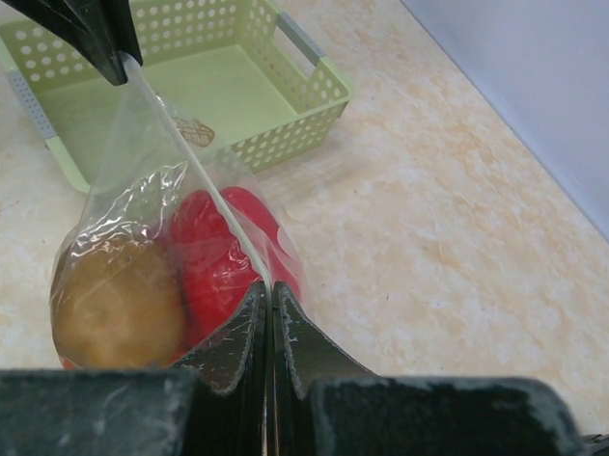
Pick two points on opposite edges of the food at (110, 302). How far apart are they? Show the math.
Physical size: about 6.0 cm
Edges: (51, 302), (181, 302)
Apparent size = 181 - 51 = 130 px
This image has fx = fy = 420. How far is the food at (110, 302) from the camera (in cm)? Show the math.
Depth = focal length * physical size / apparent size = 420 * 6.0 / 130 = 19.4 cm
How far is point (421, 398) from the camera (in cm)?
3.2
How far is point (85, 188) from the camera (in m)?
0.31
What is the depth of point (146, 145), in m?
0.22
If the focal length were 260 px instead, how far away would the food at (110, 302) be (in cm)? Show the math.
Depth = focal length * physical size / apparent size = 260 * 6.0 / 130 = 12.0 cm
